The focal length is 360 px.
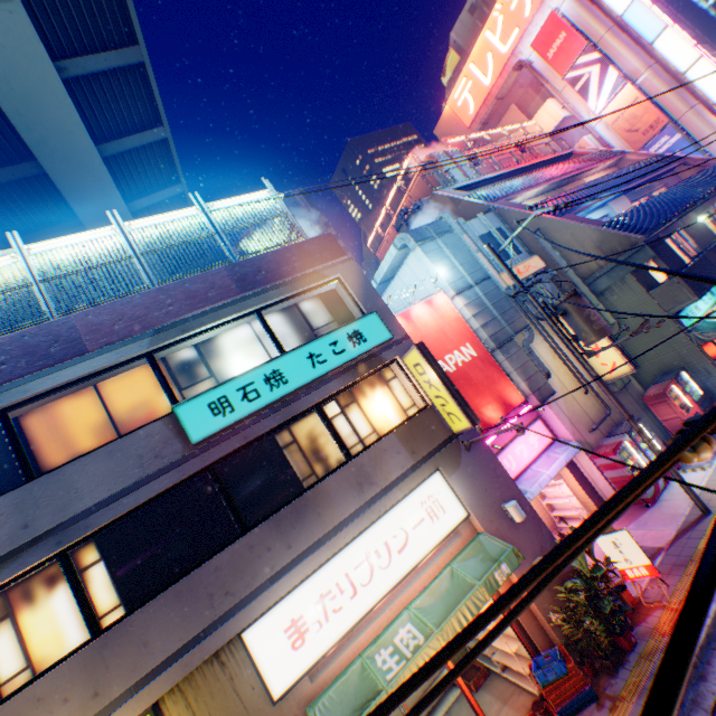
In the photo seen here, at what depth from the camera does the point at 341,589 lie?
747cm

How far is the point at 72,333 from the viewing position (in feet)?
25.6

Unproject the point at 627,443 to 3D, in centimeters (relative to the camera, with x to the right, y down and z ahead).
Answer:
(941, 299, 1252)

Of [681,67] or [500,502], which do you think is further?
[681,67]

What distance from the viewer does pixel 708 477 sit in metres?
11.3

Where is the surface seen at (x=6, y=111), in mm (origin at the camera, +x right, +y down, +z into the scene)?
(-12193, -8549, 12406)

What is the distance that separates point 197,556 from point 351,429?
4384mm

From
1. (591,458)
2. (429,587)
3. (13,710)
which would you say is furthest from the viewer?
(591,458)

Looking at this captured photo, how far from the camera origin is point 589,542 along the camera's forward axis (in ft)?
5.44

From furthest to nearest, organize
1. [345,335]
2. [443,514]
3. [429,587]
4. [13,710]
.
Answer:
[345,335] → [443,514] → [429,587] → [13,710]

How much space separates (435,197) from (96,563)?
22219 millimetres

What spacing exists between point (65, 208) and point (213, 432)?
58.8 feet

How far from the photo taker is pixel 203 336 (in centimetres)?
911

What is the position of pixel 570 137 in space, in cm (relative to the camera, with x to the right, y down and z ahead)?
(1954, -2037, 3300)

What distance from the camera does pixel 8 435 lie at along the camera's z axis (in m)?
6.87

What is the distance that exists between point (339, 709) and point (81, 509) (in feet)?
19.5

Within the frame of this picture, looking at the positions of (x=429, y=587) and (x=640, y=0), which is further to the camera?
(x=640, y=0)

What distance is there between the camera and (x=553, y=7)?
3006 centimetres

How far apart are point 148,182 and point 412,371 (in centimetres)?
1890

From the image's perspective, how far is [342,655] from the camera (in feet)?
23.5

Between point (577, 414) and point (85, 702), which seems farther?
point (577, 414)

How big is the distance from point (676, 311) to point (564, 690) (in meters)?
14.3

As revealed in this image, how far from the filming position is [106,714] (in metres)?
5.71
